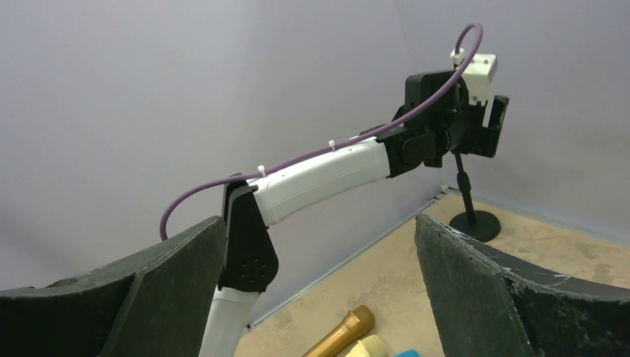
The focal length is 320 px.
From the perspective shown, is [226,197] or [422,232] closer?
[422,232]

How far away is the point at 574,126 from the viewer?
0.560m

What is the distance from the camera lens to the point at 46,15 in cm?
51.4

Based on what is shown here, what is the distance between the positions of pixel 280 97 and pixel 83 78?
0.357m

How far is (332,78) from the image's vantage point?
74.6cm

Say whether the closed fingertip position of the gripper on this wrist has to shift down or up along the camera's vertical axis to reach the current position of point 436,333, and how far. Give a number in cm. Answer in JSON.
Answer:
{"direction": "down", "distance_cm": 23.1}

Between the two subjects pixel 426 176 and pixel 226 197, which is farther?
pixel 426 176

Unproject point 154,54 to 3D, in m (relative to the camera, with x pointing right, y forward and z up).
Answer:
(-0.307, 0.588, 0.236)

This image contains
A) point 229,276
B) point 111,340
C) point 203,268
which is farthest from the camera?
point 229,276

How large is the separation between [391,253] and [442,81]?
1.489ft

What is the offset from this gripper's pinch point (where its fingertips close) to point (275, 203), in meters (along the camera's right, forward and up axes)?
(-0.052, 0.231, 0.002)

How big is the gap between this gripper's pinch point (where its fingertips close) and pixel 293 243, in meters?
0.665

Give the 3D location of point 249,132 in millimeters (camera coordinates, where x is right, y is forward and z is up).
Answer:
(-154, 694, 110)

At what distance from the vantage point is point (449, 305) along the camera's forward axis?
0.107 m

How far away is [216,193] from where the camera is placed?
0.693 meters

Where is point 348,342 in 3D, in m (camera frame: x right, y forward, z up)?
(0.049, 0.581, -0.288)

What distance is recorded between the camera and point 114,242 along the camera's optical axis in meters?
0.630

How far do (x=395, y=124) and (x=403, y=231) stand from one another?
45.4 cm

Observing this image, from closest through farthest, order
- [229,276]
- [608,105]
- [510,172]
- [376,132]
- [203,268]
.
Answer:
[203,268]
[229,276]
[376,132]
[608,105]
[510,172]

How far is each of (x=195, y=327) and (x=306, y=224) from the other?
2.248ft

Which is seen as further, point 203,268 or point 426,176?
point 426,176

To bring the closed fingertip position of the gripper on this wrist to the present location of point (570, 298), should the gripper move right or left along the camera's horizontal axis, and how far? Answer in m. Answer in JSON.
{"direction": "right", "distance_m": 0.042}

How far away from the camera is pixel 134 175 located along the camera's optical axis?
0.619 m

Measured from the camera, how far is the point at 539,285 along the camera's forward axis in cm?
6.5

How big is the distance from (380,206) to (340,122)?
26.4 cm

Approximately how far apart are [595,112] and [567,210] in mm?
219

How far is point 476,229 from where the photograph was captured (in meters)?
0.710
